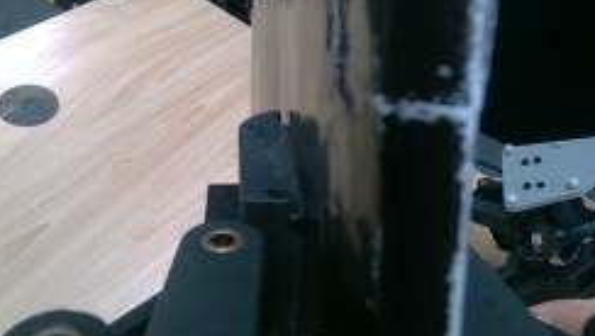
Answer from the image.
Guess how far the surface at [35, 300] is from the lens. I need it in inches. Format: JSON
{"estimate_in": 12.8}
Guess how far the surface at [237, 37] is from the lens. I need it in inches. Format: JSON
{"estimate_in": 21.8}
Guess how far the surface at [71, 288] is from the lens. I need it in inches. Format: JSON
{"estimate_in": 13.3}
